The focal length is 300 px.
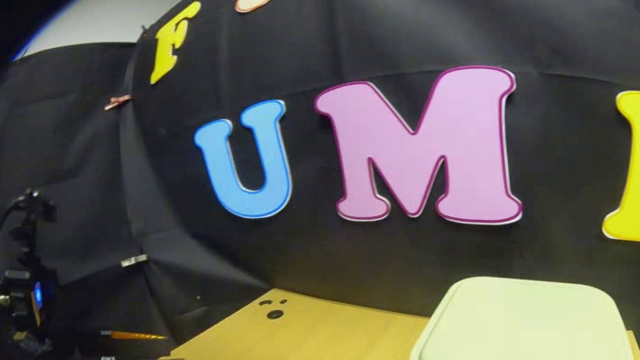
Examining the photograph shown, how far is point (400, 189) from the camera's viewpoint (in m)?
0.520

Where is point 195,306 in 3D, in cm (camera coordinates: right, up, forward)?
(-50.9, -50.6, 96.2)

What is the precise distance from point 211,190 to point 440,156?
606 mm

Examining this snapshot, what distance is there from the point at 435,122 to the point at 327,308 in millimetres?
652

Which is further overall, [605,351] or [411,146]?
[411,146]

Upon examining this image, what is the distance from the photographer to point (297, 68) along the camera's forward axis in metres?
0.566

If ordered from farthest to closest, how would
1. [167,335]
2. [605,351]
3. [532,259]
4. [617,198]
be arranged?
1. [167,335]
2. [532,259]
3. [617,198]
4. [605,351]

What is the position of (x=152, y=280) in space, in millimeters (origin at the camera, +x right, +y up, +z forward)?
(-654, -366, 906)

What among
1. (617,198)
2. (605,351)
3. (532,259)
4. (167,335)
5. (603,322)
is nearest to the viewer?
(605,351)

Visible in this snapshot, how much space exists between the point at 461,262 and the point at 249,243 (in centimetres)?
58.0

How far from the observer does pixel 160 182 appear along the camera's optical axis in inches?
36.60

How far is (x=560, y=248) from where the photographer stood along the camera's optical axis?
1.204ft

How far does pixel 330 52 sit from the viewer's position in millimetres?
521

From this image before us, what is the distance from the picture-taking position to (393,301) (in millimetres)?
646

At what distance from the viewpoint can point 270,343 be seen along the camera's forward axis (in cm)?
63.3

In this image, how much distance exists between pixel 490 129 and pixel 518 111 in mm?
60

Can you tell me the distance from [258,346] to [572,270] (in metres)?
0.750

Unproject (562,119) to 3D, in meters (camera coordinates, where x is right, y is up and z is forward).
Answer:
(0.351, 0.136, 0.325)

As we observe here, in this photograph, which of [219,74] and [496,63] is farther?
[219,74]

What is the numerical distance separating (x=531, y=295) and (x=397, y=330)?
453mm

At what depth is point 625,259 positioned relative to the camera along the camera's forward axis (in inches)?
11.04

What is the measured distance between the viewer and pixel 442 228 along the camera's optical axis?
0.494 m

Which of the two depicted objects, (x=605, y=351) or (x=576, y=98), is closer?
(x=605, y=351)
